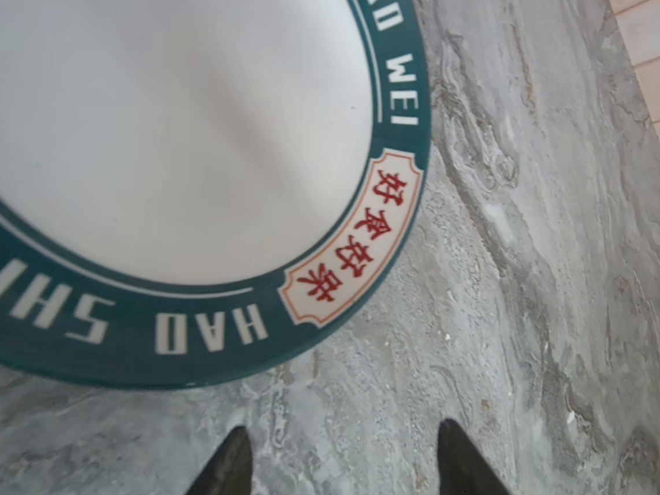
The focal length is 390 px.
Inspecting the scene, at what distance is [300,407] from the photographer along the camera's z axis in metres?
0.16

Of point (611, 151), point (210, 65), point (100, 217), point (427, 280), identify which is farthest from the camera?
point (611, 151)

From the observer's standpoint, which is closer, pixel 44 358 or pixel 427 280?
pixel 44 358

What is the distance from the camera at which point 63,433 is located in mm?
118

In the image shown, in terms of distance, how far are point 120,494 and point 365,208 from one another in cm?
12.4

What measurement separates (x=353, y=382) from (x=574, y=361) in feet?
0.73

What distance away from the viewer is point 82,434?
120mm

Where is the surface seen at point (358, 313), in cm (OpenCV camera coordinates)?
(1.3, 2.8, 18.1)

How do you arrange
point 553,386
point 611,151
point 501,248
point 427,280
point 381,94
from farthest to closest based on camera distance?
point 611,151 → point 553,386 → point 501,248 → point 427,280 → point 381,94

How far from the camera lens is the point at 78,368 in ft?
0.33

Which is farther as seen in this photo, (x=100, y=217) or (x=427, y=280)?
(x=427, y=280)

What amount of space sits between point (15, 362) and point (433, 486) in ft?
0.63

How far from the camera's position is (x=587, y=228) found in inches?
12.82

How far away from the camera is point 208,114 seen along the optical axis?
0.14 meters

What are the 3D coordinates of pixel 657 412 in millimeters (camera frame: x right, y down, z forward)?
(348, 162, 407)

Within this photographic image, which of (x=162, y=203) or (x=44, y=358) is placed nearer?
(x=44, y=358)

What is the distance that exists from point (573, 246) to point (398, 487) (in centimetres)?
23.1

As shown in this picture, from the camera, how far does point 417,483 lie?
0.20 m

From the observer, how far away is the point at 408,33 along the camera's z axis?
6.89 inches

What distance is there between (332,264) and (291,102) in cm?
6.4

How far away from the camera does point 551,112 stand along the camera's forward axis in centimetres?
29.9

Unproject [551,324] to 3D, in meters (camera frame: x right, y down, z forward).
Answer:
(0.164, 0.053, 0.284)
